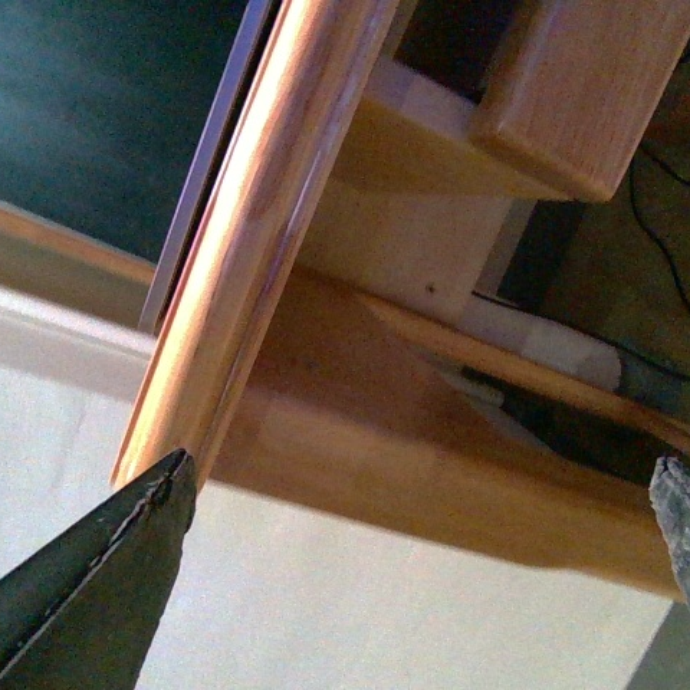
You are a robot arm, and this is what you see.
Is the wooden bar at (325, 42) beyond where the jaws end up after a 2 inches advance along their pointing direction?
Yep.
gripper to the wooden bar at (325, 42): go left or go right?
Left.
